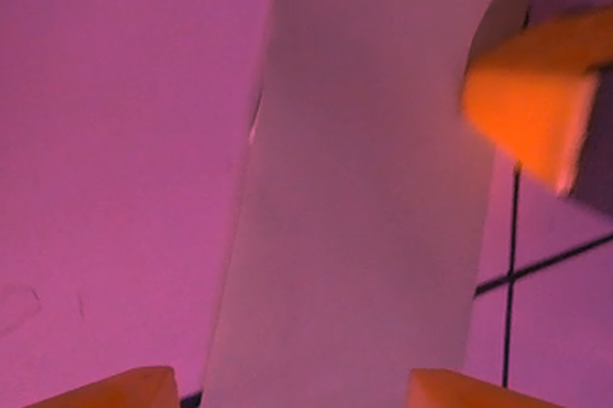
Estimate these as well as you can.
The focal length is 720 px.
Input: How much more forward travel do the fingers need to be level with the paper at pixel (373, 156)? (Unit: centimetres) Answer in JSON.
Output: {"value_cm": 9.3}
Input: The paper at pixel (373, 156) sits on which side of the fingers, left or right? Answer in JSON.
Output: {"value": "right"}
